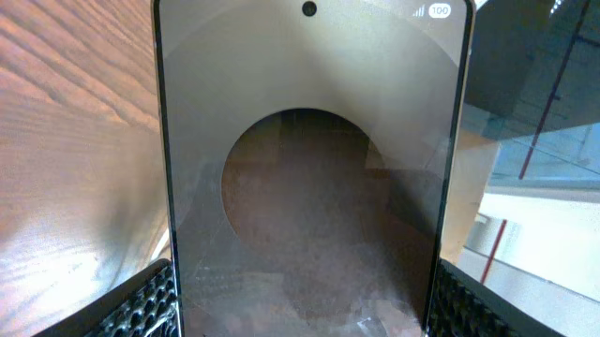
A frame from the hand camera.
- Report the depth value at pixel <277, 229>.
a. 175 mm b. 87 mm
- b. 87 mm
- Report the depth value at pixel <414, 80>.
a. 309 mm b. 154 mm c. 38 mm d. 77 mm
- d. 77 mm
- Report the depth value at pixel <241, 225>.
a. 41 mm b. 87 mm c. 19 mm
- b. 87 mm
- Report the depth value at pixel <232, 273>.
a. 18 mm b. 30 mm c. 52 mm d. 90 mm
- d. 90 mm
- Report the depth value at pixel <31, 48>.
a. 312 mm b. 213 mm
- b. 213 mm
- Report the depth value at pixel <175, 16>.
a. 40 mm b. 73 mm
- b. 73 mm
